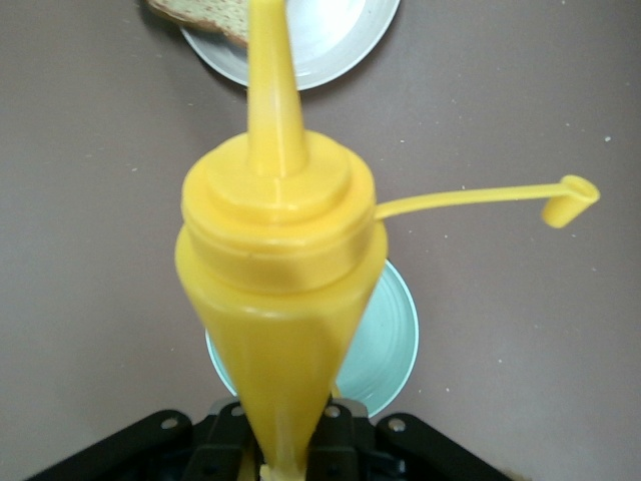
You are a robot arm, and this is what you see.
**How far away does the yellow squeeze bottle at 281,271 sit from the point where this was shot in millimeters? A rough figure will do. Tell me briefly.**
The range from the camera to the yellow squeeze bottle at 281,271 is 84 mm.

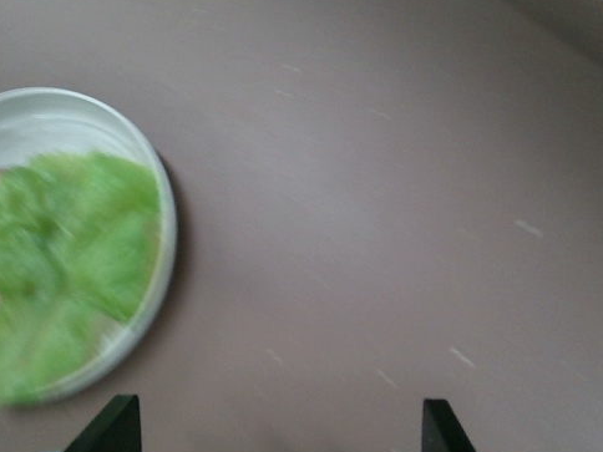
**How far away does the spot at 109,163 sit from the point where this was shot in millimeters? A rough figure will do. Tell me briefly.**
The range from the camera to the spot at 109,163 is 308 mm.

